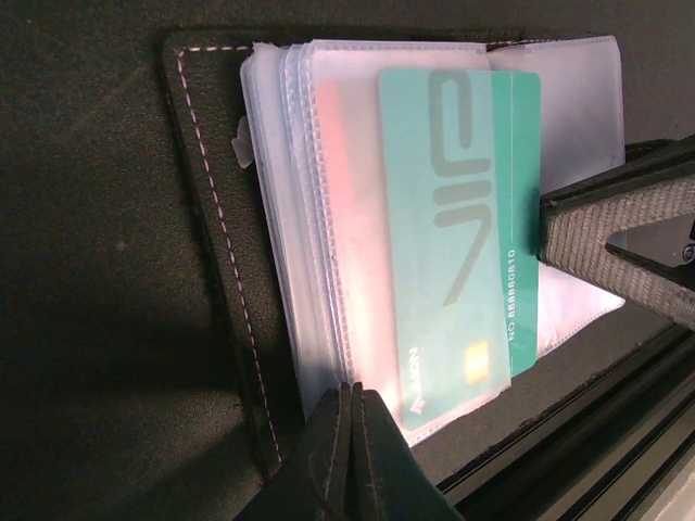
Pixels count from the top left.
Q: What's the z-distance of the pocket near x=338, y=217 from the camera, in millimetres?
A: around 83 mm
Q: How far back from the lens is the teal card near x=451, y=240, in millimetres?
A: around 100 mm
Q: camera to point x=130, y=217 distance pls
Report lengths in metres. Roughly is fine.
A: around 0.07 m
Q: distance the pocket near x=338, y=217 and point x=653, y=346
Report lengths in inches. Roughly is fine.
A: around 10 in
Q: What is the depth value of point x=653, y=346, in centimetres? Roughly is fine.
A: around 25 cm
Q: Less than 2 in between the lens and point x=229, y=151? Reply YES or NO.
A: NO
